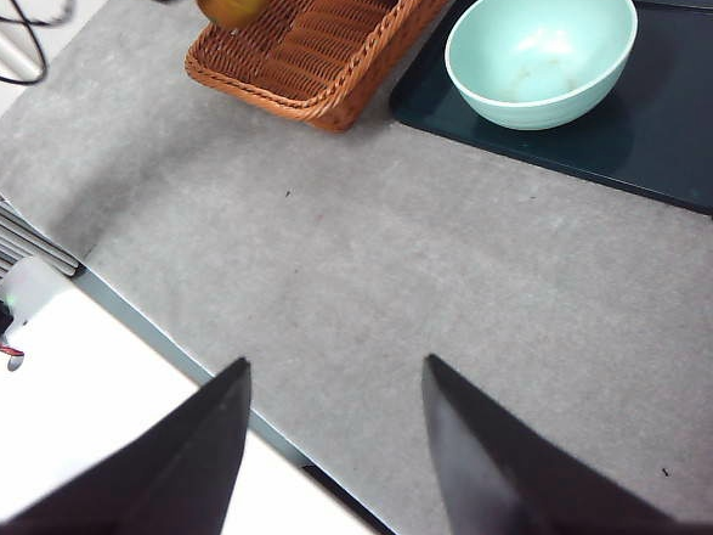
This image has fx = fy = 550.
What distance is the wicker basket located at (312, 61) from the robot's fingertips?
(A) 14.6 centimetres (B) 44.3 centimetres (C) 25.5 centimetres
B
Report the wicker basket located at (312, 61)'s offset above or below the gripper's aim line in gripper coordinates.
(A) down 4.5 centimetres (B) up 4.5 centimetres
B
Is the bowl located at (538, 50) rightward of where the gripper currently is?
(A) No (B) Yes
B
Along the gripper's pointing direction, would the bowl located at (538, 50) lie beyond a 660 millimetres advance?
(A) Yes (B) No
B
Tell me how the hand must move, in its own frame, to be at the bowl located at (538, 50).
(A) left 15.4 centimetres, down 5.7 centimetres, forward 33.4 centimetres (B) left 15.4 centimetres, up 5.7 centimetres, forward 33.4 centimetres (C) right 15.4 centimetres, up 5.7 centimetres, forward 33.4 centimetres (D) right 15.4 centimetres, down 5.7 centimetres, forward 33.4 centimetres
C
